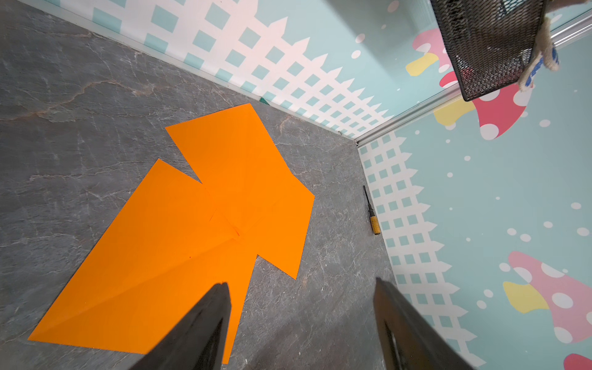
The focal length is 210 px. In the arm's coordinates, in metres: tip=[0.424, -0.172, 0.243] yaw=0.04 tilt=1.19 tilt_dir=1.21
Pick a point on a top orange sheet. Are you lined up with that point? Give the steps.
Top orange sheet: at (188, 234)
Spot straight below the gripper: (156, 309)
Gap right in the picture: about 0.010 m
Gap up in the picture: about 0.083 m
Picture right, in the arm's axes = (cos(yaw), sin(yaw)) = (cos(0.04), sin(0.04)) = (0.999, 0.040)
Picture up, in the arm's axes = (-sin(yaw), cos(yaw)) = (-0.040, 0.999)
Move = gap right * picture right + gap up * picture up = 0.010 * (0.999, 0.040) + 0.083 * (-0.040, 0.999) = (0.007, 0.083) m
Goal = tip + move = (0.424, -0.172) + (0.007, 0.083) = (0.431, -0.089) m
Length of the move = sqrt(0.007^2 + 0.083^2) = 0.083 m
Lined up (within 0.02 m)? 0.083 >= 0.02, so no
